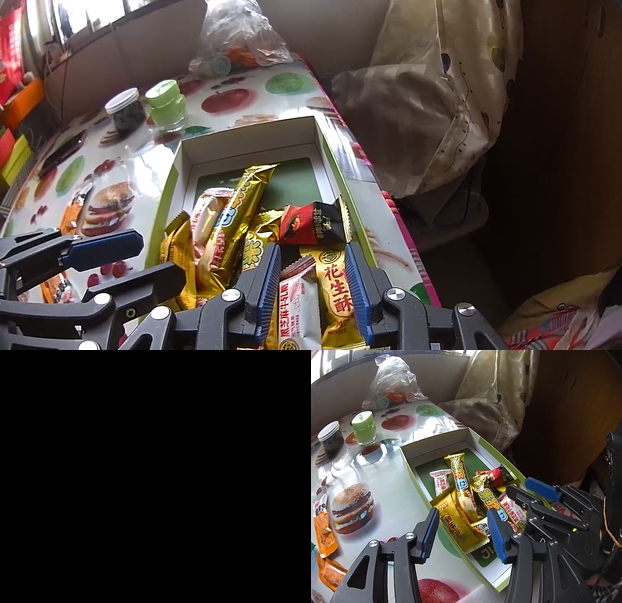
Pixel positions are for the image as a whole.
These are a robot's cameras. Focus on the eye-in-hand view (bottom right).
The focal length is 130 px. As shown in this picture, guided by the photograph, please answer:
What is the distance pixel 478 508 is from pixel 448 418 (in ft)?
0.887

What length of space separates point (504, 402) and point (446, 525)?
1.783 ft

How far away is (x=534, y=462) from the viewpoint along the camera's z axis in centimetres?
82.7

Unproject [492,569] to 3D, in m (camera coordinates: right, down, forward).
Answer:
(0.035, 0.119, 0.131)

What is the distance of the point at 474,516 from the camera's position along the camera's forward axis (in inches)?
6.03

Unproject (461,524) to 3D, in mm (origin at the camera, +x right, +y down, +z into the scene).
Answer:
(-5, 52, 133)

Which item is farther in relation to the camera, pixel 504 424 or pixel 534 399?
pixel 534 399

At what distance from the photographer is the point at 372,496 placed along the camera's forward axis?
15.7 cm

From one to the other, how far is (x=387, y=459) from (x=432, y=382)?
0.497 metres

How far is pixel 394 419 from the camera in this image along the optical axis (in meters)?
0.290

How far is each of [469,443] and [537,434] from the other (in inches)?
27.23

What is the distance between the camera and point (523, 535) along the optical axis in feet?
0.246

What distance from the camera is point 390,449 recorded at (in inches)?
8.73

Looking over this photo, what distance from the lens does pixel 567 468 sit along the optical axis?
25.57 inches

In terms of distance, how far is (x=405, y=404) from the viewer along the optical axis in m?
0.356

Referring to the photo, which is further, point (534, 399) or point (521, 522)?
point (534, 399)

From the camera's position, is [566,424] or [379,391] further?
[566,424]
